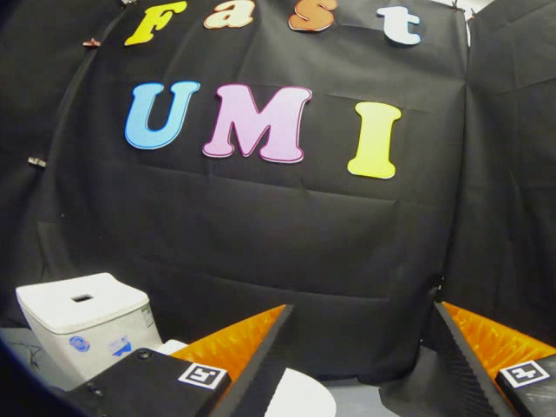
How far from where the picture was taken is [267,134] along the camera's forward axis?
3.155ft

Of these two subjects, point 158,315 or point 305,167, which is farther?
point 158,315

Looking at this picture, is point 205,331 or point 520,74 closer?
point 520,74

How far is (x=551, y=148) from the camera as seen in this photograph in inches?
17.63

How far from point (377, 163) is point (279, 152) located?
1.128 ft

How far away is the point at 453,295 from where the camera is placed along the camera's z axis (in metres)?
0.835

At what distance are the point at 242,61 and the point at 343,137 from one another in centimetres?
55.5

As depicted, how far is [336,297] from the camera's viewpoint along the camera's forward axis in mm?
949

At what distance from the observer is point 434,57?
836 millimetres

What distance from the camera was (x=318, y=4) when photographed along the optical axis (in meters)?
0.910

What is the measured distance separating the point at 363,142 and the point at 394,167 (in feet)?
0.482

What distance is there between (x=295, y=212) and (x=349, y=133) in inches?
14.42

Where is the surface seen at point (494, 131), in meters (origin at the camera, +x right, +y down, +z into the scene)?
(0.697, -0.290, 0.680)

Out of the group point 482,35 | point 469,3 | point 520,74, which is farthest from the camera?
point 469,3

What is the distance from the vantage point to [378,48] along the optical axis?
34.60 inches

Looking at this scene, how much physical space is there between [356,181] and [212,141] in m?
0.553

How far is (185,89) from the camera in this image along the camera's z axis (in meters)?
1.019

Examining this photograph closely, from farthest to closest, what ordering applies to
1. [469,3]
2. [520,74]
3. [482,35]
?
[469,3] > [482,35] > [520,74]

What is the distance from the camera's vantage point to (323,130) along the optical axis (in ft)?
3.040

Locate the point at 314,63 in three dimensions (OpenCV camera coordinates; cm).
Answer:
(10.0, -62.4, 92.4)

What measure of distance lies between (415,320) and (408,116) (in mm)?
904

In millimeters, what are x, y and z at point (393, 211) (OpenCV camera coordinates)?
(391, 14, 898)

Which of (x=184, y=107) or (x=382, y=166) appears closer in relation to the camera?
(x=382, y=166)
